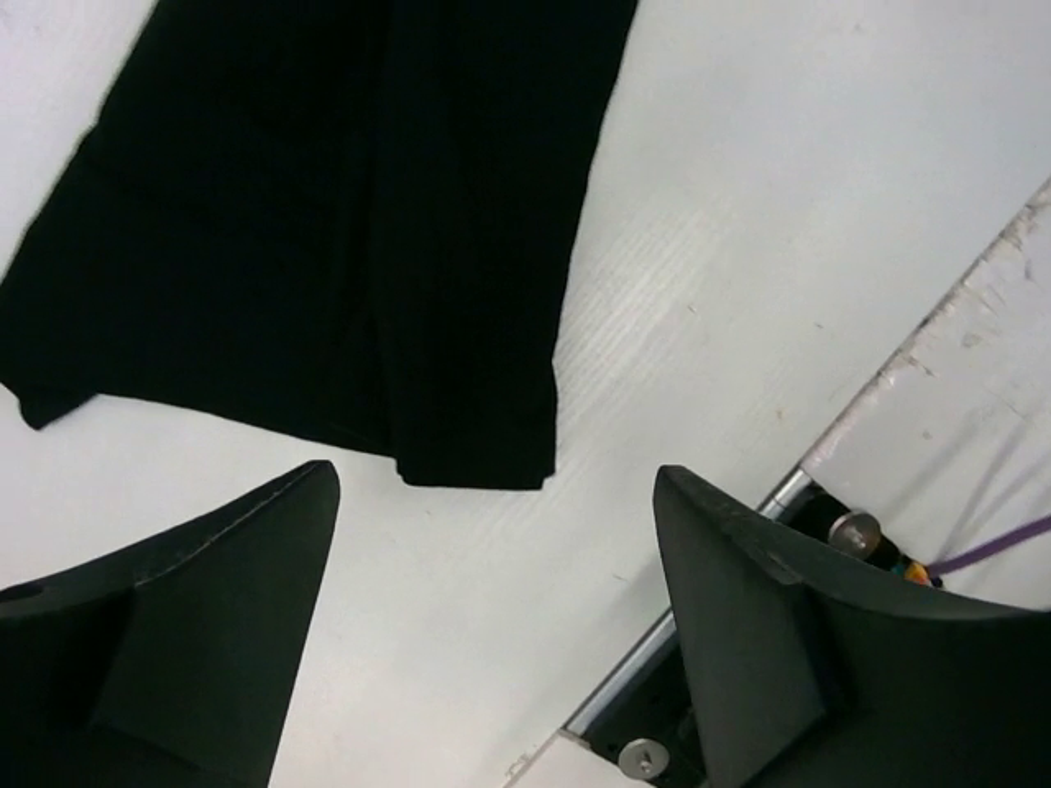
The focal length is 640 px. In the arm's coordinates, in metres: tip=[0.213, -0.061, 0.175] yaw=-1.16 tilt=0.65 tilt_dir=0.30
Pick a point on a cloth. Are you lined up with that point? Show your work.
Cloth: pixel (304, 233)
Where the gripper would land if lowered vertically: (480, 364)
Offset right in the image ≈ -0.077 m
Offset up in the image ≈ 0.059 m
Image right, in the arm's axes = (cos(yaw), sin(yaw)) = (cos(-1.16), sin(-1.16)) = (0.399, -0.917)
Image up, in the arm's axes = (-sin(yaw), cos(yaw)) = (0.917, 0.399)
Move = offset right · image right + offset up · image up = -0.077 · (0.399, -0.917) + 0.059 · (0.917, 0.399) = (0.023, 0.094) m
Goal = tip + move = (0.213, -0.061) + (0.023, 0.094) = (0.236, 0.033) m
Distance to move = √(0.023² + 0.094²) = 0.097 m
Lined up (within 0.02 m)? 0.097 ≥ 0.02, so no
